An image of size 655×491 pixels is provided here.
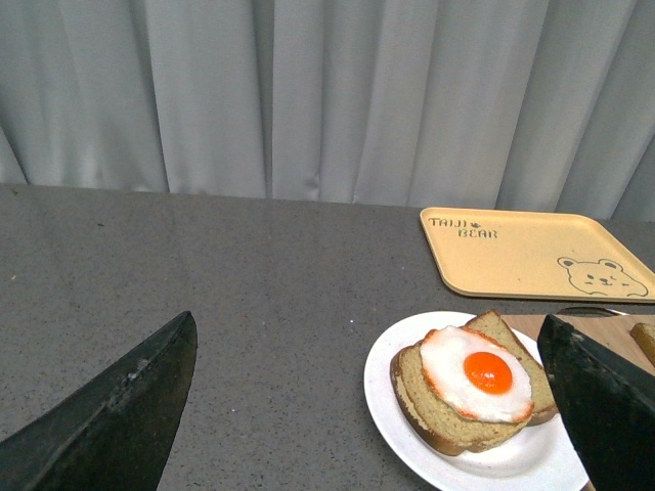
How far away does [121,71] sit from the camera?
620 mm

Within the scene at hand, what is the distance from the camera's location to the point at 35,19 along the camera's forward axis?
0.592 meters

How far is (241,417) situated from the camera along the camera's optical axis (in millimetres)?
365

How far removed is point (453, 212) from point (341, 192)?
201 mm

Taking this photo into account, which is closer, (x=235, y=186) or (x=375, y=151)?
(x=375, y=151)

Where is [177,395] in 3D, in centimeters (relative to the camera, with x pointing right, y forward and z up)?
(-3.2, 8.8, -3.1)

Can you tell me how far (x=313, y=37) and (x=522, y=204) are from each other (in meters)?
0.463

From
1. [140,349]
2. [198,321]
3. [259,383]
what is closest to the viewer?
[140,349]

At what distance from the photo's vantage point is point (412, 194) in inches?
28.51

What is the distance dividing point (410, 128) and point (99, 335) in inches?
20.50

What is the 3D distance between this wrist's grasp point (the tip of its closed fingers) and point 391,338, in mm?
333

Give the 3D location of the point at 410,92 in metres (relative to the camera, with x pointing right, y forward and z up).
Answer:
(0.127, 0.617, 0.241)

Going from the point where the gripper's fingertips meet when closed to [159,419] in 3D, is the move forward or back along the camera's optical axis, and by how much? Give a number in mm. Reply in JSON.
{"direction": "back", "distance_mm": 21}

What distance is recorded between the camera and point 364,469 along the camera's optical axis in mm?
331

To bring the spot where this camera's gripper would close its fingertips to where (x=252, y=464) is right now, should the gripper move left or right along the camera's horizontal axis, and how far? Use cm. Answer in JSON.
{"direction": "left", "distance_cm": 7.1}

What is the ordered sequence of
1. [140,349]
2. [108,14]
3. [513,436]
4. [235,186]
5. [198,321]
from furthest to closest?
[235,186]
[108,14]
[198,321]
[513,436]
[140,349]

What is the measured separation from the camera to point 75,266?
1.782ft

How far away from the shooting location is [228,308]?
48.7 cm

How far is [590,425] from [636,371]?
1.4 cm

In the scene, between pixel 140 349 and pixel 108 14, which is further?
pixel 108 14

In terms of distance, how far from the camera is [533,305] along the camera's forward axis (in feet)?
1.730

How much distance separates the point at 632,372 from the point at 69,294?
22.04 inches

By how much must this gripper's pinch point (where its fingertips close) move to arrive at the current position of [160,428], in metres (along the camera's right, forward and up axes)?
(-0.044, -0.021, -0.017)

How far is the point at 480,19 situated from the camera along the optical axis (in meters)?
0.564

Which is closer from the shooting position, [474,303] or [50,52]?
[474,303]

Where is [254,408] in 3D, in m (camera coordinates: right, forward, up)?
(-0.067, 0.373, -0.144)

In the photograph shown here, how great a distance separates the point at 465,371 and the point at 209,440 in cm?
22.6
